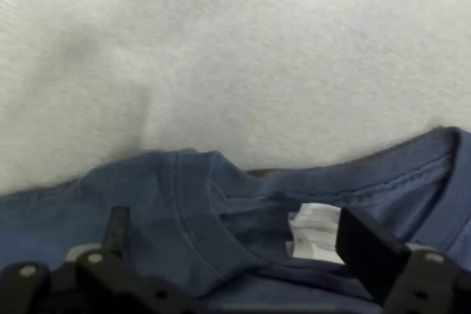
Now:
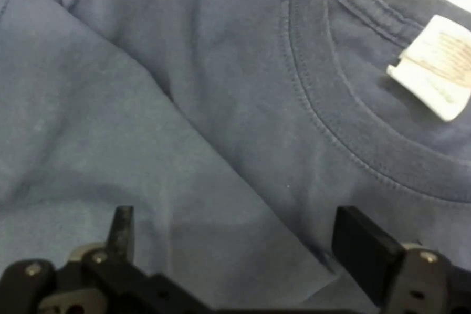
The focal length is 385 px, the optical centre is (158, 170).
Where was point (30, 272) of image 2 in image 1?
on the gripper
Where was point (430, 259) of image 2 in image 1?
on the gripper
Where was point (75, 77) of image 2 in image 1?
out of view
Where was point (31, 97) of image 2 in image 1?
out of view
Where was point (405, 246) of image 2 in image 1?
on the gripper
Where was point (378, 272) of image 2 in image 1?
on the gripper
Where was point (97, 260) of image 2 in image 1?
on the gripper
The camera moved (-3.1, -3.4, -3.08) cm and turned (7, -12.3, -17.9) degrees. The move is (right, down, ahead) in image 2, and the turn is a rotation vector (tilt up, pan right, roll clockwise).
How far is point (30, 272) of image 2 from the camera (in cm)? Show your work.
Match in image 1: it moves with the camera, so can't triangulate
Depth ≈ 10.6 cm
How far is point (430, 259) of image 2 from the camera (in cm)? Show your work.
Match in image 1: it moves with the camera, so can't triangulate
Depth ≈ 11.4 cm
